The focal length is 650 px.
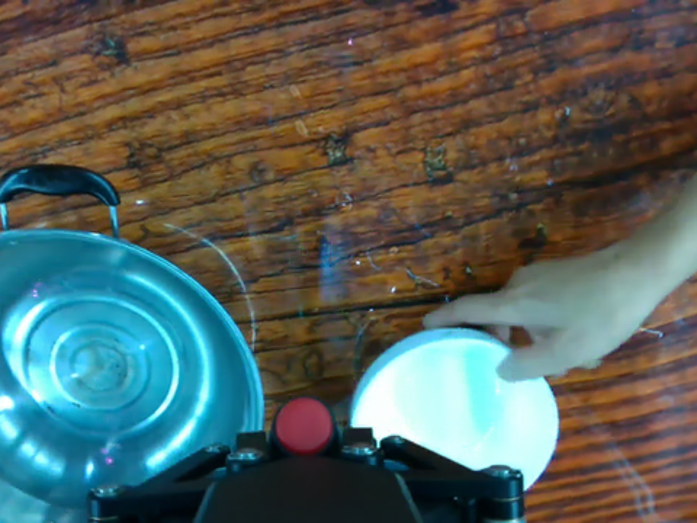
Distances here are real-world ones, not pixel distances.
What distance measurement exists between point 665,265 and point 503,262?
0.148 meters

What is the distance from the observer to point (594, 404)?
0.561 meters

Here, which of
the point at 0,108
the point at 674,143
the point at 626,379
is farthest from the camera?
the point at 626,379

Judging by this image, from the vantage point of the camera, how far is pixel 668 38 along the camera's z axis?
0.476 m

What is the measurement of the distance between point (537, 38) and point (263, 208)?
23.0cm

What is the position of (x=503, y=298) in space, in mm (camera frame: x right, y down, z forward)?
(102, 25, 440)

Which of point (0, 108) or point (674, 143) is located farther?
point (674, 143)

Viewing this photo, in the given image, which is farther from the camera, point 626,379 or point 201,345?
point 626,379

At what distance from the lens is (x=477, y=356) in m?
0.472

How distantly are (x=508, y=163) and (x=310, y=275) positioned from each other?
172mm

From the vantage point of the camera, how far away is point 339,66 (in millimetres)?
470

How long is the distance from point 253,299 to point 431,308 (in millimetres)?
144

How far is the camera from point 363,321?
53.1 centimetres

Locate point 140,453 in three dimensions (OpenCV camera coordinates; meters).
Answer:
(-0.169, 0.156, 0.524)

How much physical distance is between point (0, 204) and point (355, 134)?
266 millimetres

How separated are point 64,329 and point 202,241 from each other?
128 mm

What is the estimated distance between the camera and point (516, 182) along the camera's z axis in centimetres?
50.2

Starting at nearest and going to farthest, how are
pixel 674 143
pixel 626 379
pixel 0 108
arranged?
pixel 0 108, pixel 674 143, pixel 626 379

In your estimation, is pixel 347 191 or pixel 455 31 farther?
pixel 347 191

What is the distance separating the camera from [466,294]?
52.7 cm

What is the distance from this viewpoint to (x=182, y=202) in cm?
49.4

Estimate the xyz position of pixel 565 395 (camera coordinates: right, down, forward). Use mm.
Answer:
(181, 112, 559)

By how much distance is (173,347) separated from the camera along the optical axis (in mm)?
501
